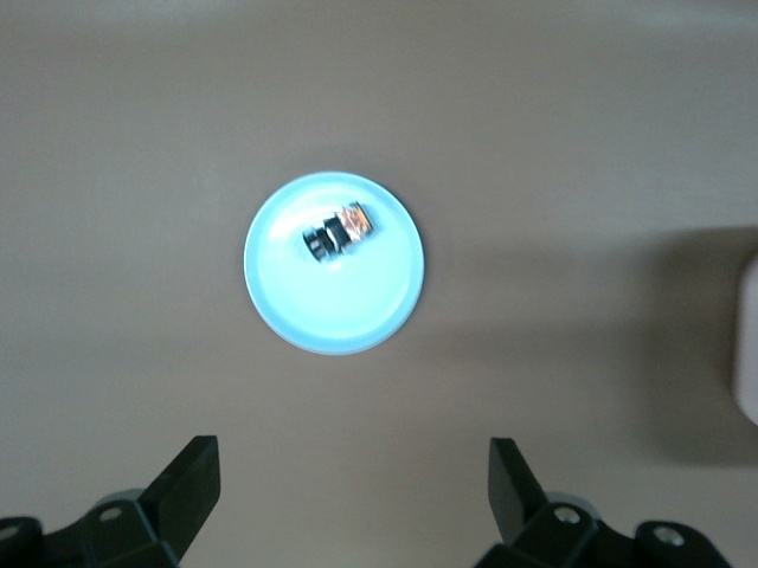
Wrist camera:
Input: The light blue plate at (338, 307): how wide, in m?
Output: 0.184m.
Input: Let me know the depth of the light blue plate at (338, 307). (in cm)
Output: 48.6cm.
